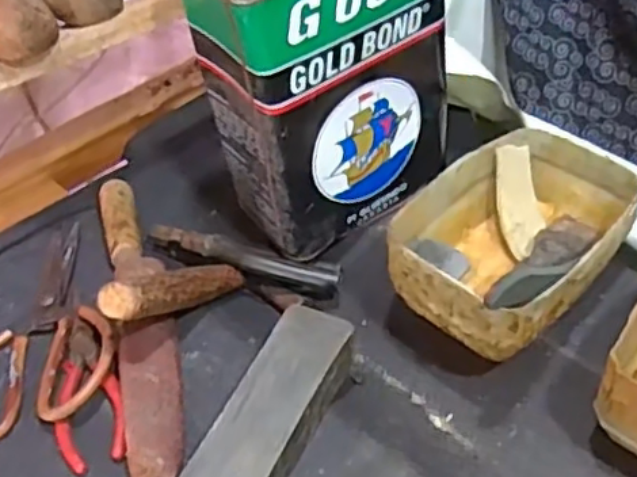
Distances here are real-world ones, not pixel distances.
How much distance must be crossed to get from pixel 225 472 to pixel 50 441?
0.137 metres

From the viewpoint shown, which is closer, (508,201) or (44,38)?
(44,38)

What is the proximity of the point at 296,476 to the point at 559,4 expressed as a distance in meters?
0.514

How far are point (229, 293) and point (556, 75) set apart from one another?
39.1 cm

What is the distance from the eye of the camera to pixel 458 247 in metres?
0.604

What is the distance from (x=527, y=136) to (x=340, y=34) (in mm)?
192

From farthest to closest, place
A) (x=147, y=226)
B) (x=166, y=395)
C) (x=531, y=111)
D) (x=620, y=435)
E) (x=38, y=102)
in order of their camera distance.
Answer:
(x=38, y=102)
(x=531, y=111)
(x=147, y=226)
(x=166, y=395)
(x=620, y=435)

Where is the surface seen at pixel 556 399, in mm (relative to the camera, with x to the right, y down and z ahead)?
(164, 110, 531)

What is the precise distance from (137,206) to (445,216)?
0.265 m

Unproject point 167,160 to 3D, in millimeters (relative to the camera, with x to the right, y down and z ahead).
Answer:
(-138, -71, 712)

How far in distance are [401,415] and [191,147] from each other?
33.4 centimetres

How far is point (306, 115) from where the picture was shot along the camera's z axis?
0.529 meters

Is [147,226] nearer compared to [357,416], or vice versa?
[357,416]

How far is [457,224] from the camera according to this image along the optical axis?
0.604 metres

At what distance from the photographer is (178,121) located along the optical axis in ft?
2.518

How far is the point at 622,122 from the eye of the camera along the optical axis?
727 mm

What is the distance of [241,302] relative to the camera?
2.009 ft

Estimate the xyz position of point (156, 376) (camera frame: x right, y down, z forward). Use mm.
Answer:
(-108, 92, 530)

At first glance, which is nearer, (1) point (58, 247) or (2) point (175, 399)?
(2) point (175, 399)

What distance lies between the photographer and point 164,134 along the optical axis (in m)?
0.751

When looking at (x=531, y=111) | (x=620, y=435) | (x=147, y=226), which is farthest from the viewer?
(x=531, y=111)

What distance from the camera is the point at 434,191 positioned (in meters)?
0.564

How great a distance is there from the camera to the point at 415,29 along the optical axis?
0.536 meters
